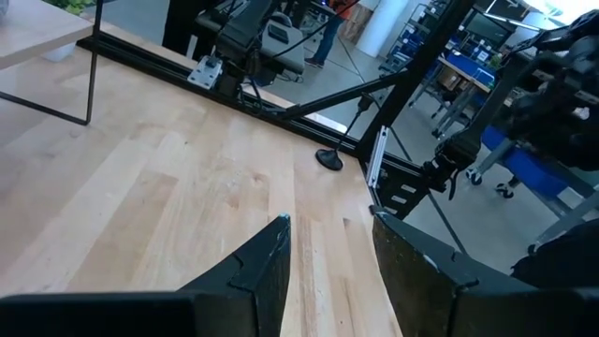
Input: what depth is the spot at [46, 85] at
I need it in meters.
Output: 0.463 meters
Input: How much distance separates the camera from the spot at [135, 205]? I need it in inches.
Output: 14.5 inches
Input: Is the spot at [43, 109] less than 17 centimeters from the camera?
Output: no
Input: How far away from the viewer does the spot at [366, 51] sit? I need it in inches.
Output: 208.9 inches
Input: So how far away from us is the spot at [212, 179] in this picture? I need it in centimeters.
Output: 47.1 centimeters
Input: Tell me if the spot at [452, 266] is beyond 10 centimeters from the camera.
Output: no
